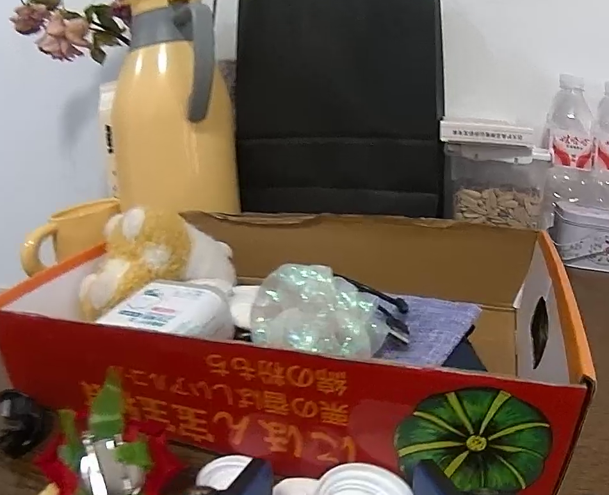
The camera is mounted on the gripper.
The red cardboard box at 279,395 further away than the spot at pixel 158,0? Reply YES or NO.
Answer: NO.
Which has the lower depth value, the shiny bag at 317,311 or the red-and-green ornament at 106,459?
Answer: The red-and-green ornament.
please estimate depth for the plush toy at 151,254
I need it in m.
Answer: 0.318 m.
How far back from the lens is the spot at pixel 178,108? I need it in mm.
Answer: 468 mm.
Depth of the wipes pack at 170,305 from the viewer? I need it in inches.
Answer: 10.2 in.
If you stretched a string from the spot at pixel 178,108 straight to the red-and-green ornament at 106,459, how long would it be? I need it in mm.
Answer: 381 mm.
